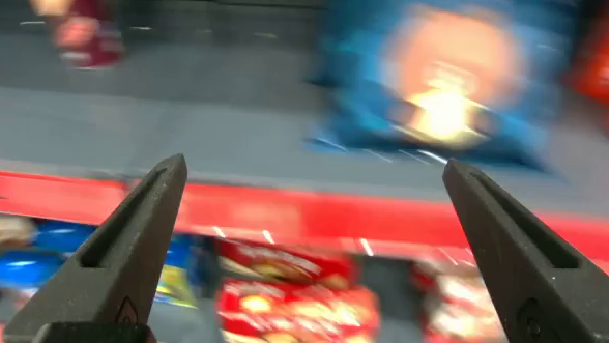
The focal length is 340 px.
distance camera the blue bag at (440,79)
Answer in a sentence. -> I'd estimate 264 mm.
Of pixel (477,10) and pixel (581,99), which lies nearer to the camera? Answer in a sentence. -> The closer one is pixel (477,10).
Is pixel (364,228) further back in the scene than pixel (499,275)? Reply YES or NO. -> YES
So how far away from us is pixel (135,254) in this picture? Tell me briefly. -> About 80 mm.
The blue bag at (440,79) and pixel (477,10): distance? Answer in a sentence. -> The distance is about 53 mm.
